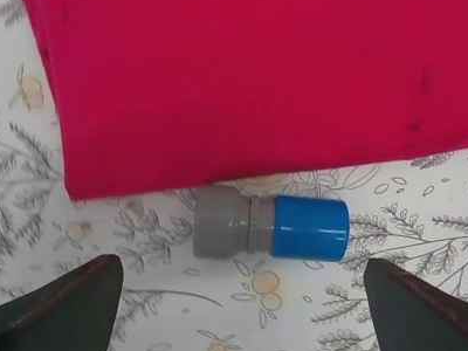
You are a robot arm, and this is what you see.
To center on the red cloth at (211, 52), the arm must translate left.
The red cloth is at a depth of nineteen centimetres.
